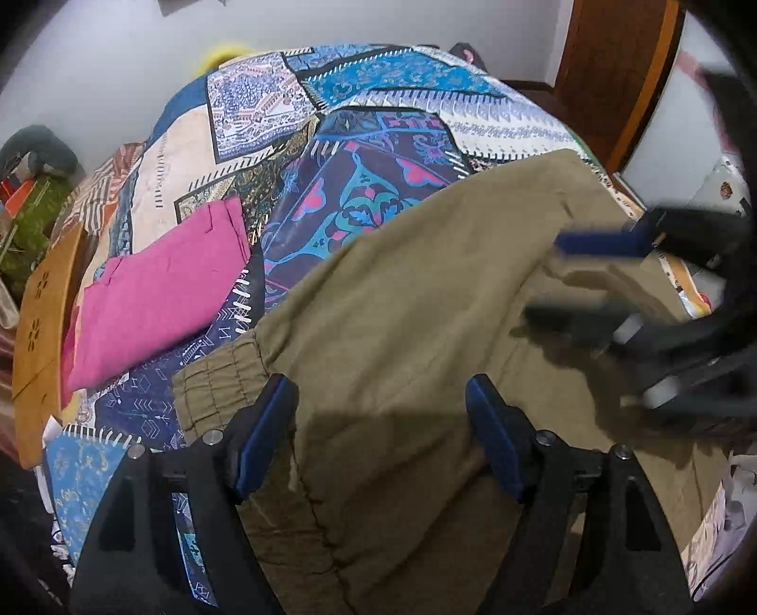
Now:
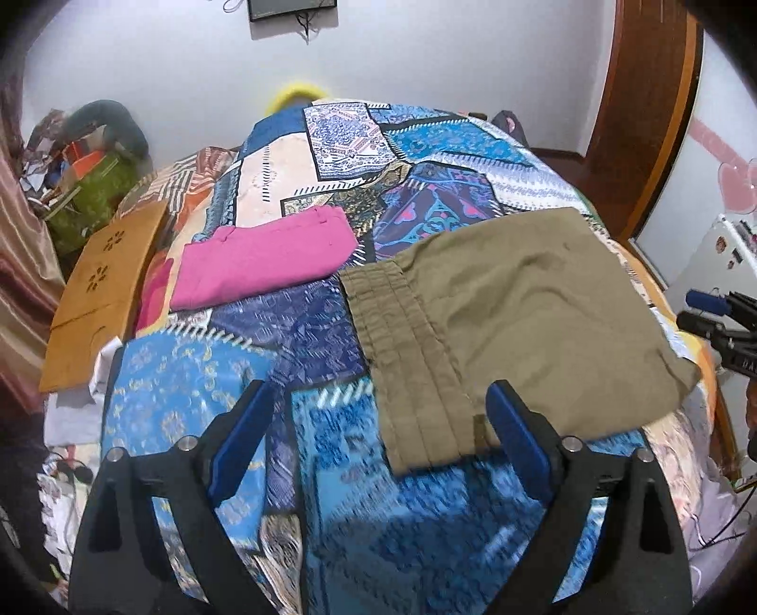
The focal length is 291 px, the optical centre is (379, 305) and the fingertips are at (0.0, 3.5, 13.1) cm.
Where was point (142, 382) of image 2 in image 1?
[69, 493]
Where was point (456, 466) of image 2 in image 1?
out of view
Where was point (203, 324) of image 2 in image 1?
[91, 424]
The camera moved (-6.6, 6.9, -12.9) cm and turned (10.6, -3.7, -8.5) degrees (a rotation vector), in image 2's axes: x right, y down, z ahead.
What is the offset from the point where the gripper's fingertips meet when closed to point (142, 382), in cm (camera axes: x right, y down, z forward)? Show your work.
In image 1: (69, 493)
Lens distortion: too large to triangulate
Depth: about 21.6 cm
Right of the camera: about -24.3 cm
Down from the camera: about 8.0 cm
Offset = (right, down, depth) - fingertips = (-24.3, 8.0, 21.6) - (0.0, 3.5, 13.1) = (-24.3, 4.5, 8.5) cm
Is that point where the fingertips would close? no
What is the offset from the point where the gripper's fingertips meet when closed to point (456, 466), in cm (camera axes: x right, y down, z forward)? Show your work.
In image 1: out of view, so can't triangulate
Depth: about 15.4 cm
Right of the camera: about 4.7 cm
Down from the camera: about 9.9 cm
Offset = (right, down, depth) - fingertips = (4.7, 9.9, 15.4) - (0.0, 3.5, 13.1) = (4.7, 6.4, 2.3) cm
Is that point where the fingertips would close? no
